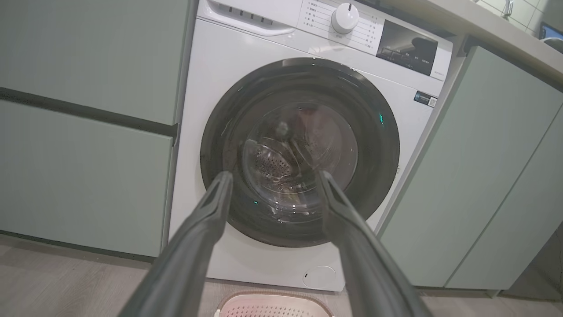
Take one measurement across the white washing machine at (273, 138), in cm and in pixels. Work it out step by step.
True size ≈ 59.4 cm
Opposite edges: (181, 126), (410, 156)
Apparent size = sqrt((410 - 181)^2 + (156 - 126)^2) = 231 px
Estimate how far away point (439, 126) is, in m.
0.572
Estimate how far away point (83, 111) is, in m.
0.477
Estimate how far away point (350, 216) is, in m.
0.081
